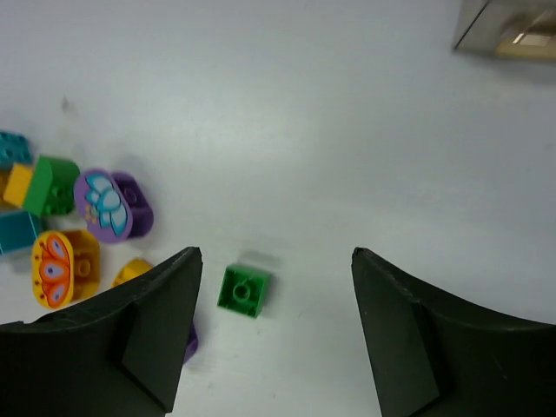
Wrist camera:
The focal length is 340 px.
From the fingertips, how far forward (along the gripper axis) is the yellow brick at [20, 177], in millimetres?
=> 117 millimetres in the pointing direction.
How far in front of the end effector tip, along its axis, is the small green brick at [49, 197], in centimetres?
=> 10.3 centimetres from the fingertips.
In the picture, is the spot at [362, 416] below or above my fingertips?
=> In the picture, the spot at [362, 416] is below the fingertips.
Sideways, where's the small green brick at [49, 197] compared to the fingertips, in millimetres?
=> Roughly 185 millimetres to the left for the small green brick at [49, 197].
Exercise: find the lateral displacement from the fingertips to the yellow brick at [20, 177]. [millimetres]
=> Around 210 millimetres to the left.
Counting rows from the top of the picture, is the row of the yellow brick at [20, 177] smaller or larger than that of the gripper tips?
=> The row number is smaller for the yellow brick at [20, 177].
